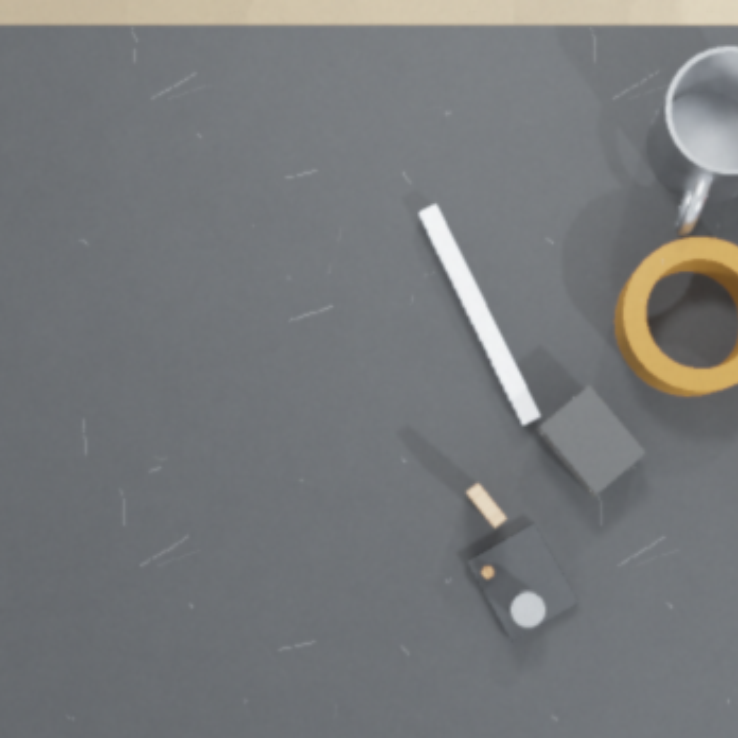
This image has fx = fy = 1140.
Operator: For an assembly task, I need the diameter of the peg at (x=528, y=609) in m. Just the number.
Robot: 0.023
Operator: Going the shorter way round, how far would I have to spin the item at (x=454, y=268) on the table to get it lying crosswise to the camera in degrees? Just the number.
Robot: 64
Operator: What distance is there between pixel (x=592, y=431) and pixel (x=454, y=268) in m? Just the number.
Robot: 0.152
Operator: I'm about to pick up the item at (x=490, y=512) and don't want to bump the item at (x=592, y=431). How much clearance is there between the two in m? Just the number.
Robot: 0.057
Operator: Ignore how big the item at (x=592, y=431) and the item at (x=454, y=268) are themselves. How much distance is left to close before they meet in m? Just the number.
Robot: 0.005
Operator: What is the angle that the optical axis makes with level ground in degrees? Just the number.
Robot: 83
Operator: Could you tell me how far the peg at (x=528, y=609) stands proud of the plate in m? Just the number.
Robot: 0.027
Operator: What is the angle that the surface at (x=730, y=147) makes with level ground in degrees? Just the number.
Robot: 0
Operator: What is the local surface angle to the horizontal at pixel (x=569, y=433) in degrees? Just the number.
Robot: 0
